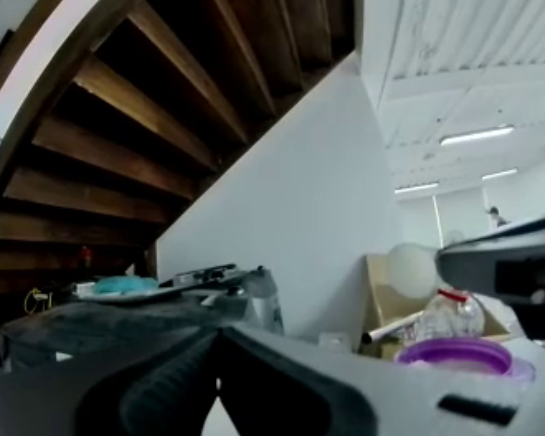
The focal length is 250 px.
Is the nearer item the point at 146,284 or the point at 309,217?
the point at 146,284

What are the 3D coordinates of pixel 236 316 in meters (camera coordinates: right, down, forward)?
(-0.070, 0.210, 0.511)

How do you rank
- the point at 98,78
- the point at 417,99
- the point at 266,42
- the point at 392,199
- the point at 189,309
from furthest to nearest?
the point at 417,99
the point at 392,199
the point at 266,42
the point at 98,78
the point at 189,309

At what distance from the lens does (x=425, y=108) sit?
275.5cm

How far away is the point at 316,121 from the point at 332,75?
1.318 feet

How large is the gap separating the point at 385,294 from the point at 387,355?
55.5 centimetres

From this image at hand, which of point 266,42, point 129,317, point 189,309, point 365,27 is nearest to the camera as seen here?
point 129,317

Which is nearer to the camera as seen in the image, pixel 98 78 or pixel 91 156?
pixel 98 78

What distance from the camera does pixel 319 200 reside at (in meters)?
1.627

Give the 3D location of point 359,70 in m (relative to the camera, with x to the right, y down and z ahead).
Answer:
(0.672, -1.061, 1.662)

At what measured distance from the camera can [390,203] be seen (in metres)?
1.585

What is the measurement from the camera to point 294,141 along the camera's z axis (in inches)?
65.49

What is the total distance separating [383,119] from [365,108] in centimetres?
159.8

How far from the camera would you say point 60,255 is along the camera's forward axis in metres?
1.204

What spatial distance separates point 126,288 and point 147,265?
128.8 centimetres

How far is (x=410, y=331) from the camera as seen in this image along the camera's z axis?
94.1 cm

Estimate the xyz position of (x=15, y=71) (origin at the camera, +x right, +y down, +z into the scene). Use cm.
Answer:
(-107.2, -63.6, 60.9)

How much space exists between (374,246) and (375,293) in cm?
34.8

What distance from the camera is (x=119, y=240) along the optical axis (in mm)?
1477

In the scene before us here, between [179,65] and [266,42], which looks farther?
[266,42]

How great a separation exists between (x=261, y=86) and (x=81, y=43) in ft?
3.142

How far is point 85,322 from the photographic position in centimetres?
40.0

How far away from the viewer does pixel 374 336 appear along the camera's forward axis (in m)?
0.754
